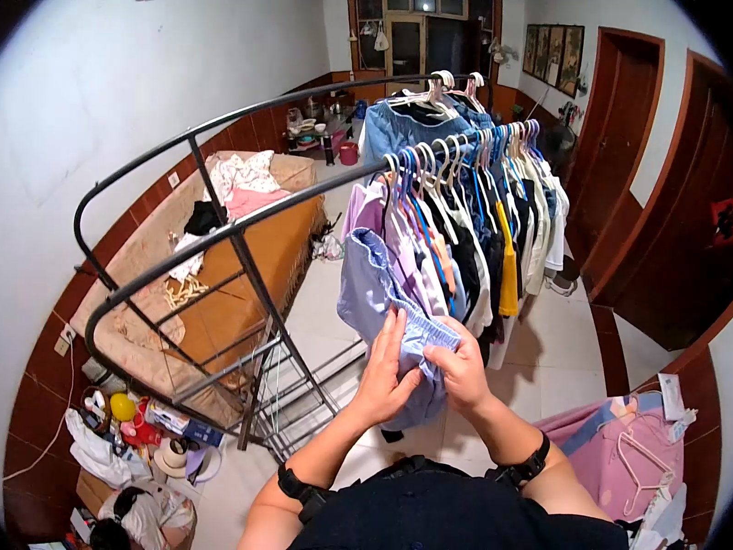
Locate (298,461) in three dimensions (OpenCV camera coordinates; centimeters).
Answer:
(-9.2, 25.3, 31.5)

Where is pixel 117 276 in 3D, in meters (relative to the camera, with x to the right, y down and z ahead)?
(-1.339, -0.019, 1.074)

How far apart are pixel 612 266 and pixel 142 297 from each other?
3.132 meters

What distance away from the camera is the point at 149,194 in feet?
4.818

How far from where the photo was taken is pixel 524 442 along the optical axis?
0.280m

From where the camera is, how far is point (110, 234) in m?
1.221

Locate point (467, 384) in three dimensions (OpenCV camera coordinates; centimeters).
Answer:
(11.3, 12.0, 28.3)

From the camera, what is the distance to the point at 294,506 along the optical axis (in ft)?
0.941

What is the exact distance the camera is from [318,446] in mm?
318

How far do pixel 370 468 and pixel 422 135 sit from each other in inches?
56.74

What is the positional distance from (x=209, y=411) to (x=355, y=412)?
1082 mm

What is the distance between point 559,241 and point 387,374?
0.727 m

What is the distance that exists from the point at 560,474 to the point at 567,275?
222.8cm

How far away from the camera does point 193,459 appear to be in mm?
1103

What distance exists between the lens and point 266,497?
0.944 ft

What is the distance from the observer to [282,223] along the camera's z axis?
4.760ft

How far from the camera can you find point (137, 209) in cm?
136.9

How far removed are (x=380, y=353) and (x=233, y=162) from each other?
221.0cm
